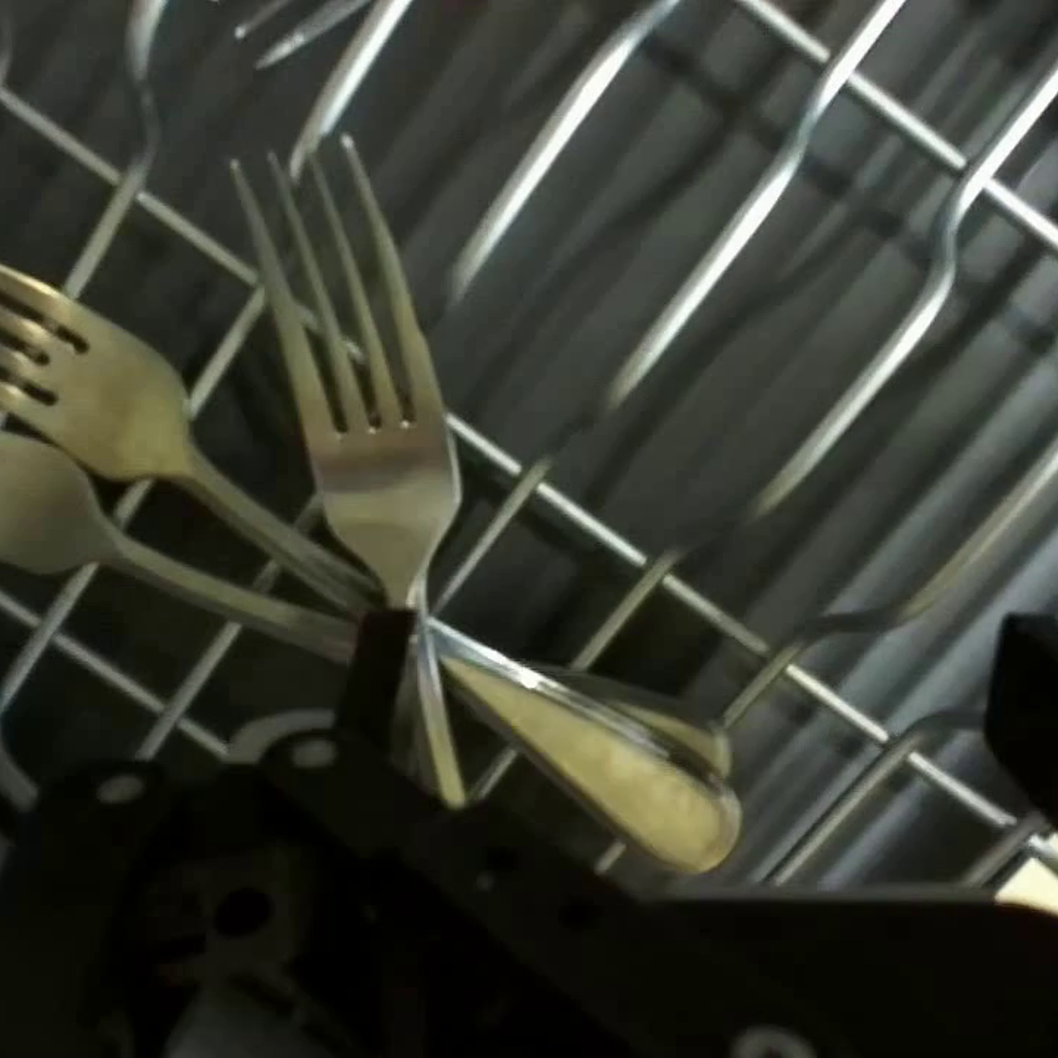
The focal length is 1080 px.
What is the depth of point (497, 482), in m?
0.22
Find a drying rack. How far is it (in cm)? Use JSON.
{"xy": [980, 196], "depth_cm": 19.7}
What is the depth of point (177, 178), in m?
0.21
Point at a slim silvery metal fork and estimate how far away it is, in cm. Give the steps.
Pixel: (379, 445)
Opposite edges: (320, 491), (455, 455)
Size in pixels = sqrt((455 - 320)**2 + (491 - 455)**2) = 140 px
Physical size ~ 2.6 cm
Distance from the camera = focal length * physical size / size in pixels = 1080 * 2.6 / 140 = 20.1 cm
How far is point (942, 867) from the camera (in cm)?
22.9
